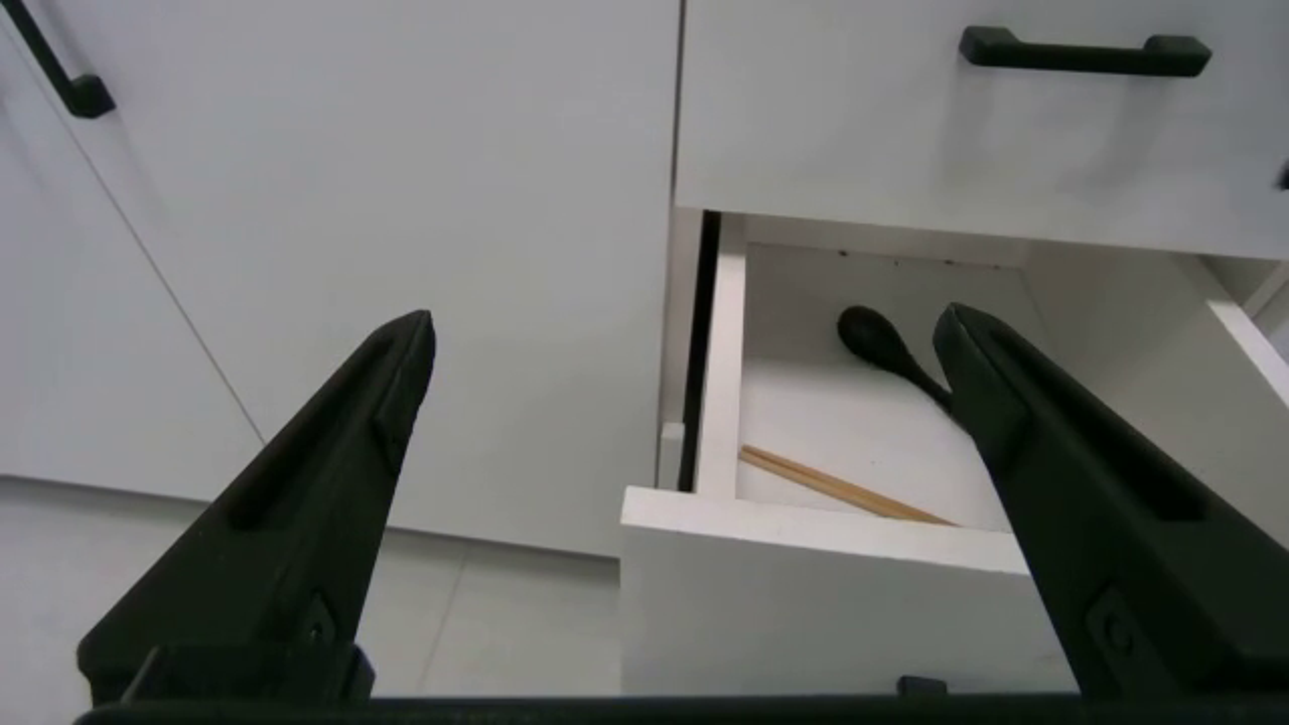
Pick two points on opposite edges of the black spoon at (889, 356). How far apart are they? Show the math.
Actual size ≈ 11.5 cm
Edges: (844, 311), (944, 410)
Apparent size = sqrt((944 - 844)^2 + (410 - 311)^2) = 141 px
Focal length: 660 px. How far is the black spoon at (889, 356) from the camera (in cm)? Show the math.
Depth = focal length * actual size / apparent size = 660 * 11.5 / 141 = 53.8 cm
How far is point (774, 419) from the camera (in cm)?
51.7
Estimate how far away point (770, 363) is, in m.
0.559
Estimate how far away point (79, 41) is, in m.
0.381
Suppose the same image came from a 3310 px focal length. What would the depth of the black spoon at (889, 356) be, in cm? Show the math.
Depth = focal length * actual size / apparent size = 3310 * 11.5 / 141 = 270.0 cm
